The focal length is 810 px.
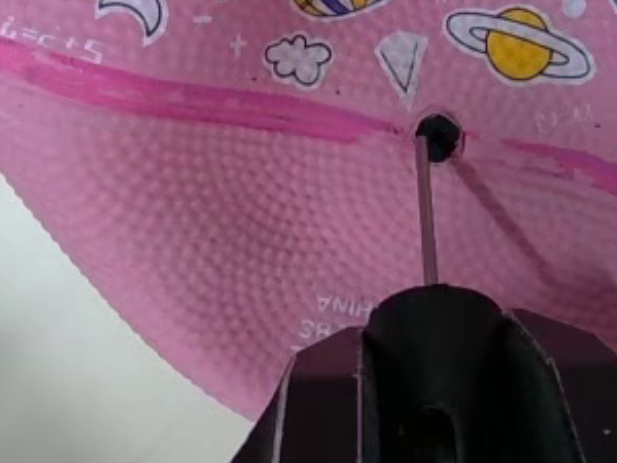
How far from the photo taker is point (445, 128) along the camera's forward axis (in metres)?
0.12

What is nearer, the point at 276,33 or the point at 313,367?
the point at 313,367

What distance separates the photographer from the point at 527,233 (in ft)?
0.39

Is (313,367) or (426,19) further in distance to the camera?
(426,19)

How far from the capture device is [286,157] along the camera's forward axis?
12.5 centimetres

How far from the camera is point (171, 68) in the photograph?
0.12 m

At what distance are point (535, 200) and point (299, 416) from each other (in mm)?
60

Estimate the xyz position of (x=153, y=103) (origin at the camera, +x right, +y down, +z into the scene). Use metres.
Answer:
(-0.022, -0.018, 0.117)

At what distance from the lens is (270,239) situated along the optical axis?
0.404 ft

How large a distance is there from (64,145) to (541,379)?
0.07 meters

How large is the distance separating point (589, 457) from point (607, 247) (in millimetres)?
51

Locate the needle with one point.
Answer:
(428, 208)

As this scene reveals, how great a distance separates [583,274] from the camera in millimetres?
112

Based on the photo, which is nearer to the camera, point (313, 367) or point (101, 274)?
point (313, 367)

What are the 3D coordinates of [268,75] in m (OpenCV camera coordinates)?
(-0.006, -0.023, 0.123)

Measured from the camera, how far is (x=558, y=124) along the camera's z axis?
11.5cm

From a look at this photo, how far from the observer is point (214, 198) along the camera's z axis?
0.12 m

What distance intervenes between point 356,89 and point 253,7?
19 millimetres
